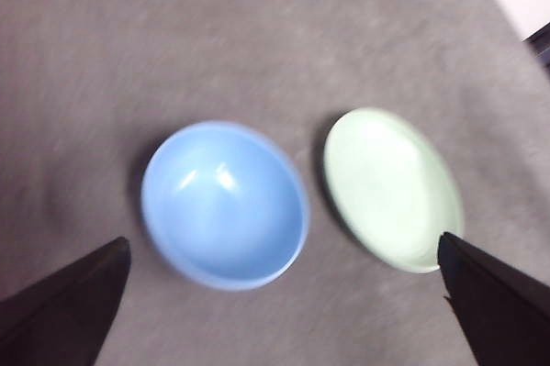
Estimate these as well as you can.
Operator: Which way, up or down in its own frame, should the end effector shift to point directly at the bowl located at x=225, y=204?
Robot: down
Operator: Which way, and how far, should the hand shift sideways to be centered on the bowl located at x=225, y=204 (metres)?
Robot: 0.056 metres to the left
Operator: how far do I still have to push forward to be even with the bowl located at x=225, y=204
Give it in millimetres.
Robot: about 228 millimetres
